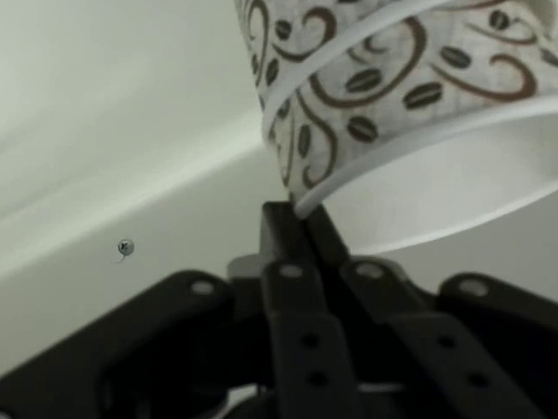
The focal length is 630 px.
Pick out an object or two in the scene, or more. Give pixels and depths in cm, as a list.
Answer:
- inner cup (394,78): 14.2 cm

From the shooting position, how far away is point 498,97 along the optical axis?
0.138m

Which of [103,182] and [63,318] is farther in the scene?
[63,318]

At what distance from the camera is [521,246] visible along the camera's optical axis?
45.1 cm

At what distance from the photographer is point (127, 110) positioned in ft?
1.198

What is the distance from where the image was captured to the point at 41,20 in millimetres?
256

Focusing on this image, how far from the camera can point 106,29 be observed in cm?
28.4

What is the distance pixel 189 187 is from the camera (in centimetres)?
49.0

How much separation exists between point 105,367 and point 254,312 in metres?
0.036

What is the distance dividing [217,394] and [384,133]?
65mm

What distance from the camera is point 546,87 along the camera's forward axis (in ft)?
0.464

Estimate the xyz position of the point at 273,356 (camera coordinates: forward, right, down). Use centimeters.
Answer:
(9.6, -0.1, 2.2)

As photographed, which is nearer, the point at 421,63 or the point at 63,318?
the point at 421,63

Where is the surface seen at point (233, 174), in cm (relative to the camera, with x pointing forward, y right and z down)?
(48.9, -3.6, -2.7)

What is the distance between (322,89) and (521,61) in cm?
4.2

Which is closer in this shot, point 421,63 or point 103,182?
point 421,63

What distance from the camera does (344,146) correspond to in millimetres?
142

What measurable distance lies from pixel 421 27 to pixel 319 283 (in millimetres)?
62
